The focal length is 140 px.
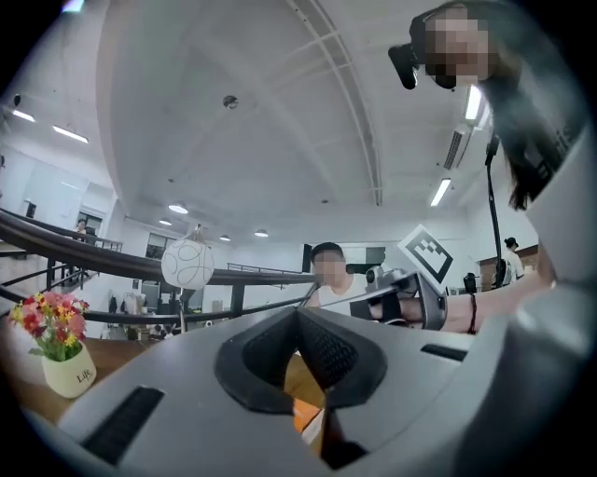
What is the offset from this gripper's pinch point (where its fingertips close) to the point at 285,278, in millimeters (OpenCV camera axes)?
(-88, 252, 943)

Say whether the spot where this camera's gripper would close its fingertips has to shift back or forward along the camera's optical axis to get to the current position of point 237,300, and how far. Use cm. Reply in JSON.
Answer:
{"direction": "forward", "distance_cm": 59.1}

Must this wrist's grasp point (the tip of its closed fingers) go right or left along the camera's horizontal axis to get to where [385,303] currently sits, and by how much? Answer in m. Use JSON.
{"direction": "right", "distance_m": 0.076}

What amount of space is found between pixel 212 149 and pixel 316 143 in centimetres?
222.9

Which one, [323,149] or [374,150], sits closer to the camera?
[374,150]

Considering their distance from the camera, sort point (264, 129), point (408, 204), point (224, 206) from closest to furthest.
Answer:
point (264, 129) → point (408, 204) → point (224, 206)

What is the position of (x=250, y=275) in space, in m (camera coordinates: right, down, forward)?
(-0.263, 0.213, 0.775)

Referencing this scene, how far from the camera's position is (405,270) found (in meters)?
0.120

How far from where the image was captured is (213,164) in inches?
115.04

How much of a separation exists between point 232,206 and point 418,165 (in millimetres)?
5571

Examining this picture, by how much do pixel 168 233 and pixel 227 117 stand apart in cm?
580.5

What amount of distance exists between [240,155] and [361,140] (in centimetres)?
250.2

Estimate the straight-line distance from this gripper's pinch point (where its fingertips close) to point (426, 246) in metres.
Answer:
0.139

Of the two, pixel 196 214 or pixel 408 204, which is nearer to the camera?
pixel 408 204

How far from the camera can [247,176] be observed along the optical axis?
3.411 metres

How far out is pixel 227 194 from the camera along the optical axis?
13.420 feet

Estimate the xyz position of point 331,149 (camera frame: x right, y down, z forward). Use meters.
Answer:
(0.719, -1.818, 2.554)

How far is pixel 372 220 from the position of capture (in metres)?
4.295

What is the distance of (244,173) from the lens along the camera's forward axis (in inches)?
130.41

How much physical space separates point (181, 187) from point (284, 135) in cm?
357.2

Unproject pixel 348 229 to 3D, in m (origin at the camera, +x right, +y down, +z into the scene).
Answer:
(1.777, -0.299, 4.640)

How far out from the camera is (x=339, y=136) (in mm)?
2239

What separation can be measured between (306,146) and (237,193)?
8.473 ft

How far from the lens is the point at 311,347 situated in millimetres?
83

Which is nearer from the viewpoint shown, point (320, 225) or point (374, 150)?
point (374, 150)

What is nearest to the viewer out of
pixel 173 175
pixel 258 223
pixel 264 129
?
pixel 264 129

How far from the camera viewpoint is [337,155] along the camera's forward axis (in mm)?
2677
